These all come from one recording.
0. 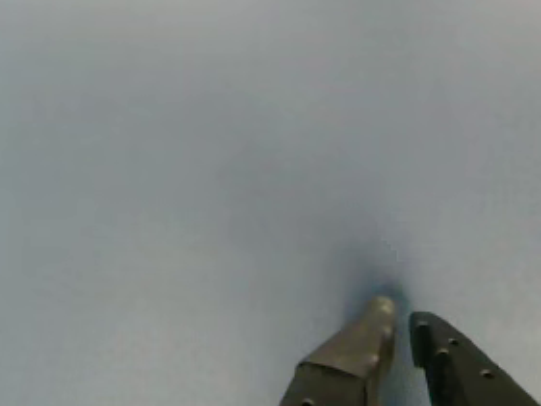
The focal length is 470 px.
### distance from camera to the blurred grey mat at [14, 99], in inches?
5.6 in

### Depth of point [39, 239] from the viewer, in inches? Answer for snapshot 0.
5.5 in

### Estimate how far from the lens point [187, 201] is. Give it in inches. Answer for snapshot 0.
5.2 in

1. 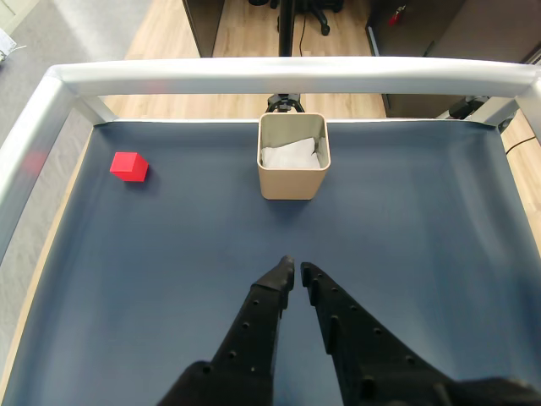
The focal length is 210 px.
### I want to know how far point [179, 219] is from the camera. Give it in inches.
10.1 in

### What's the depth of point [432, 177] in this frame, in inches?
10.4 in

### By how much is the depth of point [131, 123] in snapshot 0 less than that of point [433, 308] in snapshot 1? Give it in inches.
3.2 in

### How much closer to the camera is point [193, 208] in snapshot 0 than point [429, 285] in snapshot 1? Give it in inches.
3.7 in

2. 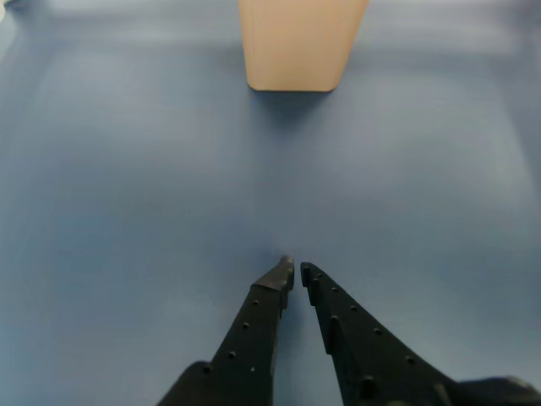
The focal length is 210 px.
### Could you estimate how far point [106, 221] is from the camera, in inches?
6.2 in

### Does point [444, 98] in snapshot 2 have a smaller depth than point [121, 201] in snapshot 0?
No

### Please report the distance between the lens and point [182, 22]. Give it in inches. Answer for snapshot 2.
8.2 in

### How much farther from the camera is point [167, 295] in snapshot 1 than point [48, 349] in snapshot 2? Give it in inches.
3.5 in

